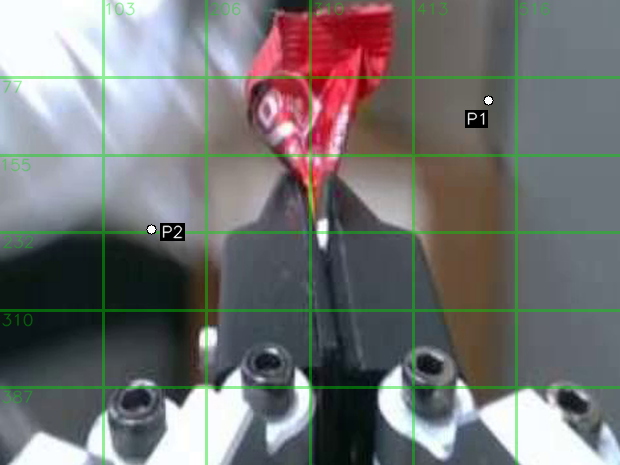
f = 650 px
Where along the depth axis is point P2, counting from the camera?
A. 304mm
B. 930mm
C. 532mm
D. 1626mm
B
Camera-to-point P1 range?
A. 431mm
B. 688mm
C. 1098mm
C
